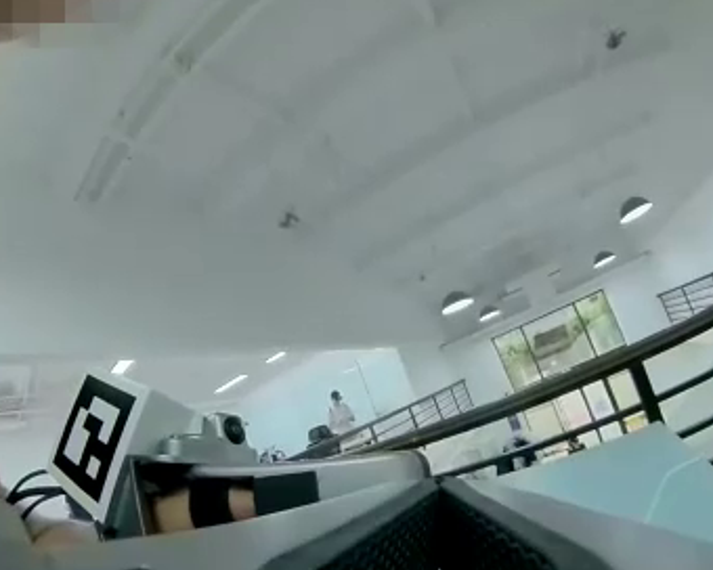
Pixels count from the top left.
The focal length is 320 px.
Of pixel [699, 491] and pixel [523, 200], the more remote from the camera is pixel [523, 200].
The z-distance from the camera to pixel [579, 49] is 2.5 m.
Relative to the camera, pixel [590, 122] sits at a depth of 3.4 m.
The direct distance between pixel [590, 122] and pixel [500, 68] works out to 1.9 m.
The image puts pixel [185, 105] at a depth of 2.3 m.
Of the pair pixel [500, 68] and pixel [342, 478], the one farther out is pixel [500, 68].
